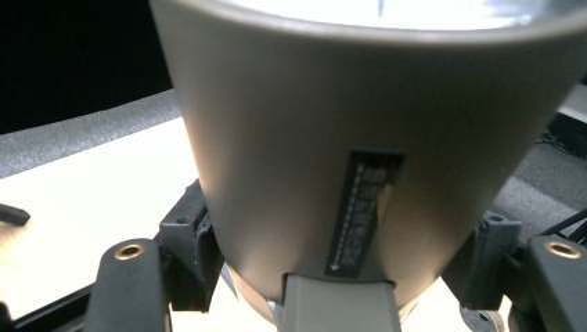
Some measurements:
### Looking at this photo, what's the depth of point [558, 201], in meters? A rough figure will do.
The depth is 1.40 m.

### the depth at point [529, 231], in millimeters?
It's about 1248 mm away.

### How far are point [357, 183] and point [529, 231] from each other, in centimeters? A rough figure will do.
They're about 158 cm apart.

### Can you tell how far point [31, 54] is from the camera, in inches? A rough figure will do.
About 40 in.

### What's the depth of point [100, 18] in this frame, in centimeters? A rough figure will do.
Somewhere near 111 cm.

